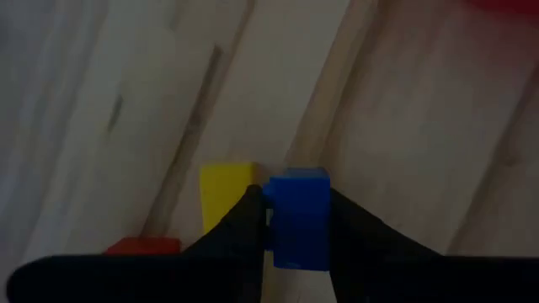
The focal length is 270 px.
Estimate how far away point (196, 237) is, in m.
0.145
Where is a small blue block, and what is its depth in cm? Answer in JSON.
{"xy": [301, 198], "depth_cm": 9.0}
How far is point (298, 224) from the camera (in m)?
0.090
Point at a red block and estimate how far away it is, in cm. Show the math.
Position in the image: (144, 247)
Edge pixels: (111, 245), (180, 245)
Apparent size = 180 − 111 = 69 px
True size ≈ 3.5 cm
Depth = focal length × true size / apparent size = 270 × 3.5 / 69 = 13.7 cm
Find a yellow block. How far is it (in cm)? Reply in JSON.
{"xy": [226, 193], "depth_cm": 12.4}
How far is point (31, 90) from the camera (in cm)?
14.5
